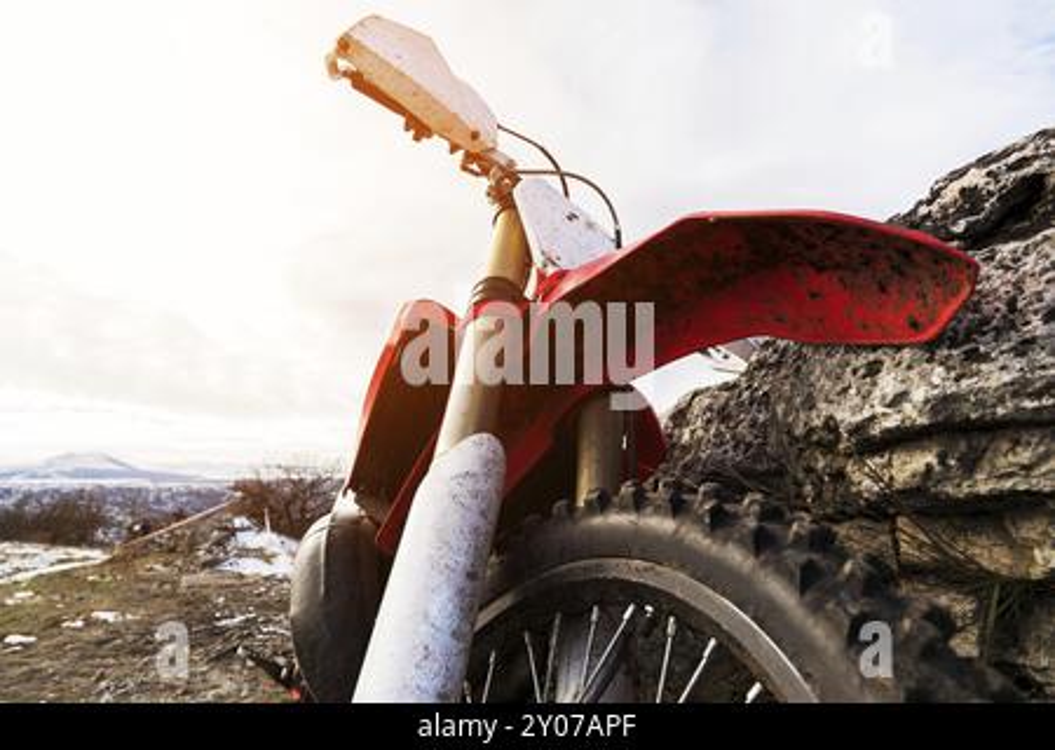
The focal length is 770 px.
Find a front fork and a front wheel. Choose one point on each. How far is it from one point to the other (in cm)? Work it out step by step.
Front fork: pixel (467, 509), depth ~ 95.0 cm
Front wheel: pixel (704, 610), depth ~ 79.3 cm
Gap across the image ~ 26.6 cm
Depth gap = 95.0 - 79.3 = 15.7 cm
Straight-line distance = sqrt(gap across the image**2 + depth gap**2) = sqrt(26.6**2 + 15.7**2) = 30.9 cm
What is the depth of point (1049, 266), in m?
0.97
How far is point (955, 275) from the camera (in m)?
0.80
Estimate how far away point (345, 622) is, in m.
1.20
